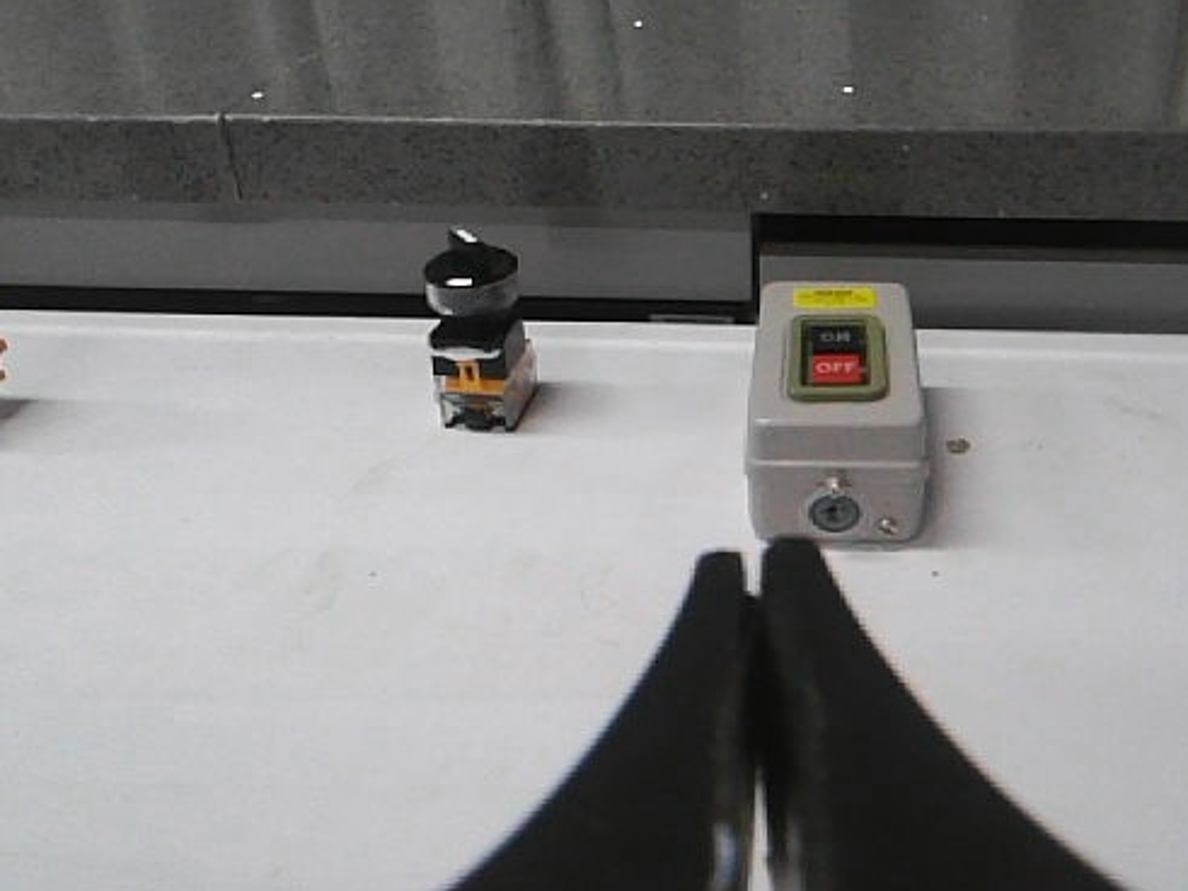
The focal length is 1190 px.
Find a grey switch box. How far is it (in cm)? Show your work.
Pixel: (838, 417)
Opposite edges: (748, 411), (923, 411)
Size in the image = 923 - 748 = 175 px
True size ~ 5.6 cm
Depth = focal length * true size / size in the image = 1190 * 5.6 / 175 = 38.1 cm
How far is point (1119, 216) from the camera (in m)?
0.492
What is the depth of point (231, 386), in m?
0.497
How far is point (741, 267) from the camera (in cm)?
53.5
